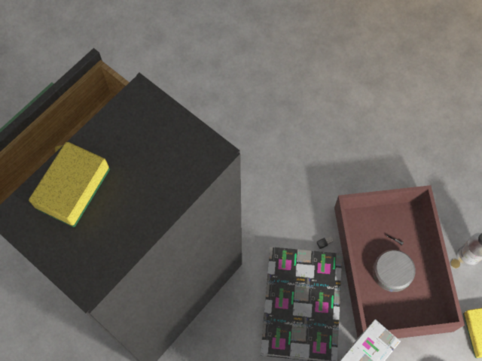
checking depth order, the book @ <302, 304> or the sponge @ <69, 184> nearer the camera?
The nearer one is the sponge.

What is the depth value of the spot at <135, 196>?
About 0.92 metres.

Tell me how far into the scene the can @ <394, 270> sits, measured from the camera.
About 1.42 metres.

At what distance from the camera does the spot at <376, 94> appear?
About 1.63 metres.

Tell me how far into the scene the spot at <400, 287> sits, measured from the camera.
That's 1.41 metres.

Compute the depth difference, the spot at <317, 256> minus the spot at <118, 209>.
The spot at <317, 256> is 0.53 metres farther back.

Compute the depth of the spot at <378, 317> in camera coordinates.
It's roughly 1.42 metres from the lens.

